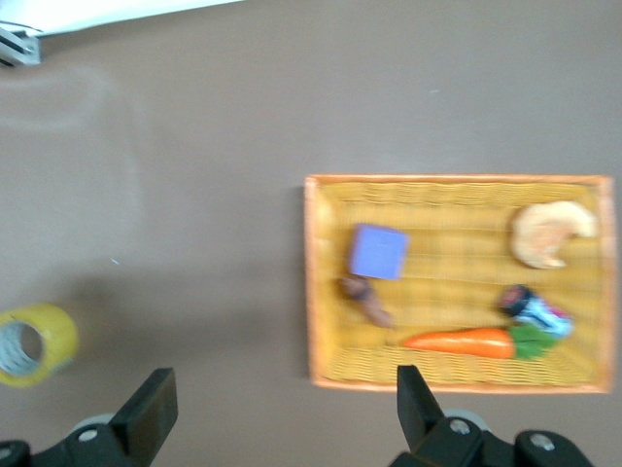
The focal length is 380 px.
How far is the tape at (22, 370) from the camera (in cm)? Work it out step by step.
True size: about 11.2 cm
Opposite edges: (39, 304), (39, 381)
Size in pixels = 381 - 304 = 77 px
Depth = focal length * true size / size in pixels = 380 * 11.2 / 77 = 55.3 cm
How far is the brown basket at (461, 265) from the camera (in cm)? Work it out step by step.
True size: about 28.4 cm
Opposite edges: (461, 175), (461, 391)
Size in pixels = 391 - 175 = 216 px
Depth = focal length * true size / size in pixels = 380 * 28.4 / 216 = 50.0 cm
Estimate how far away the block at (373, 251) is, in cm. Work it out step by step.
True size: about 6.7 cm
Opposite edges: (353, 247), (404, 257)
Size in pixels = sqrt((404 - 353)^2 + (257 - 247)^2) = 52 px
Depth = focal length * true size / size in pixels = 380 * 6.7 / 52 = 49.0 cm
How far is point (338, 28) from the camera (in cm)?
55.1
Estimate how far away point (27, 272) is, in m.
0.580
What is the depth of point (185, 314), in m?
0.571
